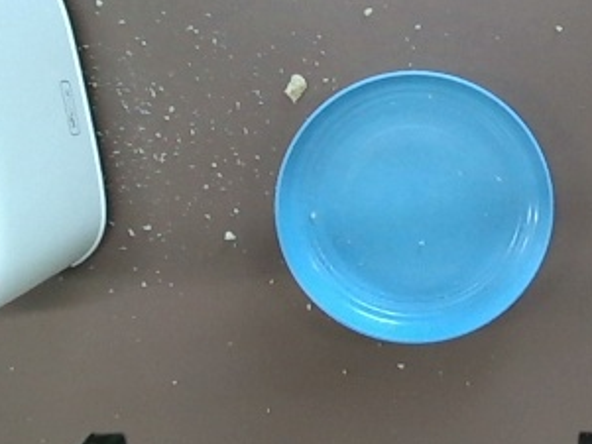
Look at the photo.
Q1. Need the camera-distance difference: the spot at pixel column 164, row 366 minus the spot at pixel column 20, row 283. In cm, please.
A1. 13.9

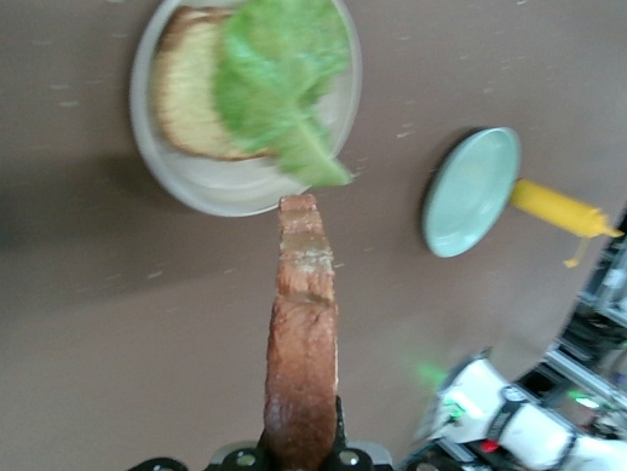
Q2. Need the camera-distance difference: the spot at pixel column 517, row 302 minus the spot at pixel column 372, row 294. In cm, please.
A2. 43.3

